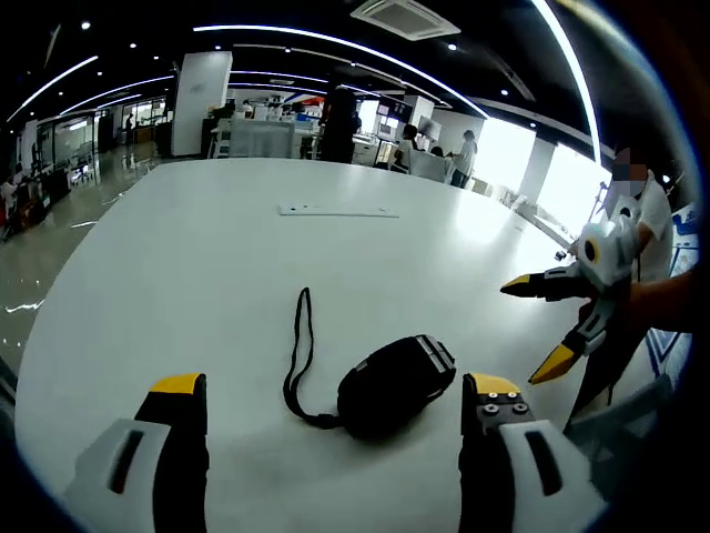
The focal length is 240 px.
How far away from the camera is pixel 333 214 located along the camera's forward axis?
491mm

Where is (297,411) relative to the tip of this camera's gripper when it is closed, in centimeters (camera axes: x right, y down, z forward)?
(-4.0, 5.2, 4.2)

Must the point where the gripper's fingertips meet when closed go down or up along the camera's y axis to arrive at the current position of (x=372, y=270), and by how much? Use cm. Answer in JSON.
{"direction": "up", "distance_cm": 5.9}

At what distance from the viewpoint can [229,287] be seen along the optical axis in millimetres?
257

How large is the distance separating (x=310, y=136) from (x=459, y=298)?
10.366ft

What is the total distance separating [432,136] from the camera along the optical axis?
3.728m

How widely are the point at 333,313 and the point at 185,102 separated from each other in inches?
215.02

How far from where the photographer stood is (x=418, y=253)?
431 millimetres

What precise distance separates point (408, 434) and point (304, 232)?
1.121 ft

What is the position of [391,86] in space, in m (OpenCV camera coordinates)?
(1.441, -5.656, 5.430)

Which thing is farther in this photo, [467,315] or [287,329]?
[467,315]

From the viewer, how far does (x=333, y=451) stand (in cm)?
14.1

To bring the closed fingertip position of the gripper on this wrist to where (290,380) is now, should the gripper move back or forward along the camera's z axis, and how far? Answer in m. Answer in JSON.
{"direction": "forward", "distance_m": 0.063}

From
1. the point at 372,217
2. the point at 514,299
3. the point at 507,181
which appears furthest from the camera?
the point at 507,181

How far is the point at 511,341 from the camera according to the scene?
0.913 feet

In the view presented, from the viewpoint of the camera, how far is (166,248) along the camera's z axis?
284 millimetres

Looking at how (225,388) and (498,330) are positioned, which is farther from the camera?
(498,330)

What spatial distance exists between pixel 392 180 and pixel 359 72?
6.277 metres

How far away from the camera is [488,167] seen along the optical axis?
187.02 inches

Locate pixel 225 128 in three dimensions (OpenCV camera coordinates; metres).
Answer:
(-1.463, -1.756, 2.229)

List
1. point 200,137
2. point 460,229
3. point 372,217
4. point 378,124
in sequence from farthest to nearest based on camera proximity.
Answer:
point 200,137
point 378,124
point 460,229
point 372,217

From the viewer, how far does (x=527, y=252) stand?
685mm

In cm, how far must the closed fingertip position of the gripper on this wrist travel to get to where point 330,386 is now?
8.7

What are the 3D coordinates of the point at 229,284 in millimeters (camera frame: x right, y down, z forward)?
(-140, 17, 261)

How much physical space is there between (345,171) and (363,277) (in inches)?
27.24

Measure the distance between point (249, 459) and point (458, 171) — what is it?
4543 mm

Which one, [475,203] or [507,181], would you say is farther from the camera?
[507,181]
